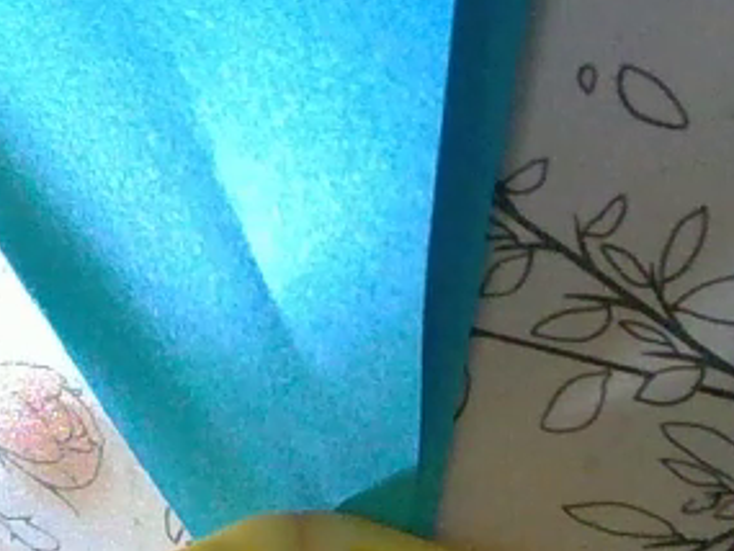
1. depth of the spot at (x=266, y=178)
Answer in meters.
Around 0.078 m
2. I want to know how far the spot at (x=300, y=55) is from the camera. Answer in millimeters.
Around 71 mm
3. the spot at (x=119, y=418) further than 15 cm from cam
No
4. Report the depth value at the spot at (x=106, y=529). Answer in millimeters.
Around 111 mm
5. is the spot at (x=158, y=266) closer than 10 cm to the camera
Yes
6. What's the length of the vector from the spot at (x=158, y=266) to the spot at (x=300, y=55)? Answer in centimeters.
Around 2.5 cm
